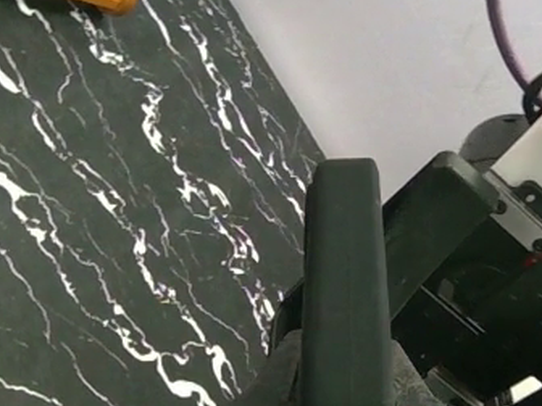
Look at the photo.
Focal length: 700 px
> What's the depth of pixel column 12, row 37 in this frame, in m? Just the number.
0.498
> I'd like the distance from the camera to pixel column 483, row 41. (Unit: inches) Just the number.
28.5
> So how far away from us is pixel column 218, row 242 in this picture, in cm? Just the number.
57.6
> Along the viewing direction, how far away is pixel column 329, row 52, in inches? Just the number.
31.2
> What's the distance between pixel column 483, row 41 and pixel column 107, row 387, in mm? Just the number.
518
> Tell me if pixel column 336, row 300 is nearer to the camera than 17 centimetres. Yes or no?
Yes.
